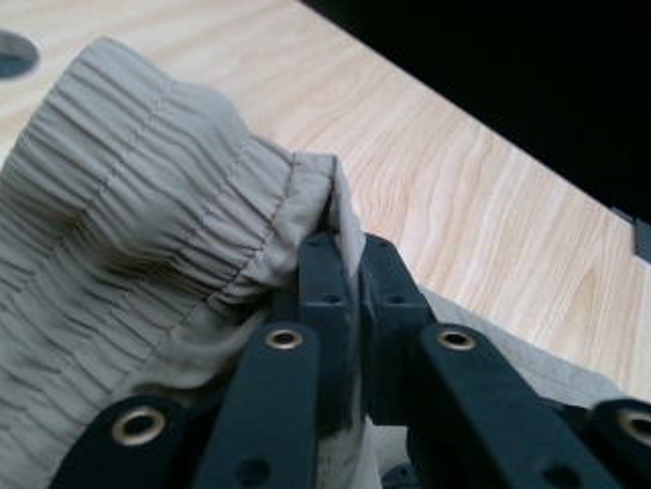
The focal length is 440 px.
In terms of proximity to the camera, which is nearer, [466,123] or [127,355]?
[127,355]

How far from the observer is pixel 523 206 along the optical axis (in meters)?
0.343

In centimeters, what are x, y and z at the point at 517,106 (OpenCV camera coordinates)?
(18.9, -13.6, 44.7)

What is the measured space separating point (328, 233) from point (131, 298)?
5.5 centimetres

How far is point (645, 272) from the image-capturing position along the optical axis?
1.147 ft

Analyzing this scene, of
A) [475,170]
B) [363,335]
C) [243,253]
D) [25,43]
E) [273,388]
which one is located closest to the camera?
[273,388]

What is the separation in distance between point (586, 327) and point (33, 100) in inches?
14.45

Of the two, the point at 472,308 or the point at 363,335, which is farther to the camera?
the point at 472,308

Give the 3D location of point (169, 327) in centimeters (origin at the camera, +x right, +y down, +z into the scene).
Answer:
(-4.2, 2.2, 11.6)

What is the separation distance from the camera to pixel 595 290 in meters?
0.317

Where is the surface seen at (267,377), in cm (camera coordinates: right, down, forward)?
(-0.8, 1.9, 6.3)

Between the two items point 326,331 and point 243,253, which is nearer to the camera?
point 326,331

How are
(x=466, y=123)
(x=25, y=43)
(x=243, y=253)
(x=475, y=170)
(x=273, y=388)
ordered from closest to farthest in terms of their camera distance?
(x=273, y=388)
(x=243, y=253)
(x=25, y=43)
(x=475, y=170)
(x=466, y=123)

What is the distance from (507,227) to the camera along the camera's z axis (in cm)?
32.3

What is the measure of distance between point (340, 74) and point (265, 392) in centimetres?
34.3

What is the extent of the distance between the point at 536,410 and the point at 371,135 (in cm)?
29.1

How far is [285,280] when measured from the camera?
0.365ft

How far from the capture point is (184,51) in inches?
12.36

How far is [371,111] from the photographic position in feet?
1.142

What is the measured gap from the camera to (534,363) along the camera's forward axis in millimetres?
258

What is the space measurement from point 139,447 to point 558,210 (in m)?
0.370

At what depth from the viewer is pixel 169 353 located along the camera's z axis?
0.116 metres

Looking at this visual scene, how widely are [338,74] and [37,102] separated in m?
0.220
